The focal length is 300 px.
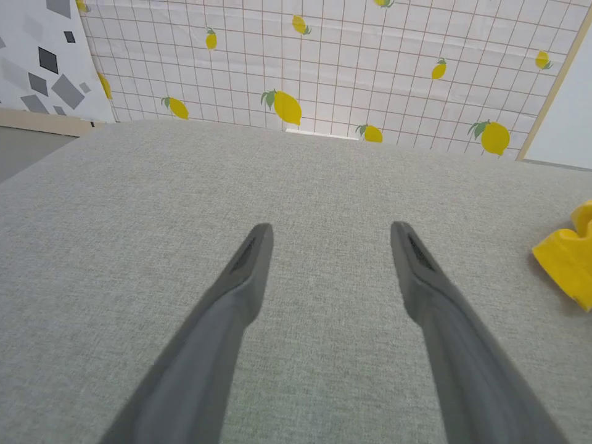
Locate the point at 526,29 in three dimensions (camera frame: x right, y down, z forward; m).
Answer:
(0.515, -0.432, 0.610)

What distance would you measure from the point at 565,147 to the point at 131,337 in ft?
4.130

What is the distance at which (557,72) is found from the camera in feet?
2.109

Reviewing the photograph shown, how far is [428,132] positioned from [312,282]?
0.768 m

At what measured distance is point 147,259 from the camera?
0.665 ft

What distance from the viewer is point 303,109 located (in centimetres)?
84.2

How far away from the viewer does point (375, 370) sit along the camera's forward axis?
0.487 feet

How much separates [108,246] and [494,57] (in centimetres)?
84.5

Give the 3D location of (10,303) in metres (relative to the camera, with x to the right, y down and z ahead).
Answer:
(-0.163, 0.047, 0.180)

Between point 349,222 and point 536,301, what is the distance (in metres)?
0.130

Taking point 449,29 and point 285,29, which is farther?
point 285,29

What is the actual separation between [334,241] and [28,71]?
4.004 ft

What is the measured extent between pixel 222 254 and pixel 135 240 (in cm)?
6.4

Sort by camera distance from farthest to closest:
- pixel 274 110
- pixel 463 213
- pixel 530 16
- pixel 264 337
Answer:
pixel 274 110
pixel 530 16
pixel 463 213
pixel 264 337

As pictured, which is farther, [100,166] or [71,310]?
[100,166]

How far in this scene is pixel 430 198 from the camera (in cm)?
25.6

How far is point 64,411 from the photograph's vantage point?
13.7 cm

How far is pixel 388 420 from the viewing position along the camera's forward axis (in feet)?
0.436

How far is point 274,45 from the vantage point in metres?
0.752

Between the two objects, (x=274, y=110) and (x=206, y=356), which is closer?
(x=206, y=356)

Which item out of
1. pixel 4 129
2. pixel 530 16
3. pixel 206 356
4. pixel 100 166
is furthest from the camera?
pixel 4 129

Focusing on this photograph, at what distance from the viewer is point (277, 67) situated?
2.577ft

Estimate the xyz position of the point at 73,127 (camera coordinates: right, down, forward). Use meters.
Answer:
(-0.749, -0.319, 1.047)
